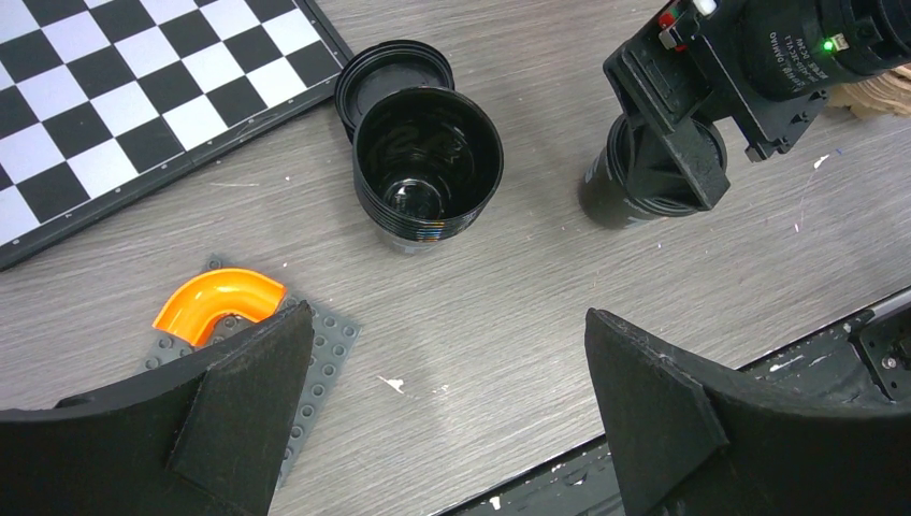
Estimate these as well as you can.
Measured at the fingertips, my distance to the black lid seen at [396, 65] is twenty-nine centimetres.
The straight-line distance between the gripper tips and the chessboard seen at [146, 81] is thirty-five centimetres.
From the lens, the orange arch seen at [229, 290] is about thirty-three centimetres away.
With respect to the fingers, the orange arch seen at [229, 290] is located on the left.
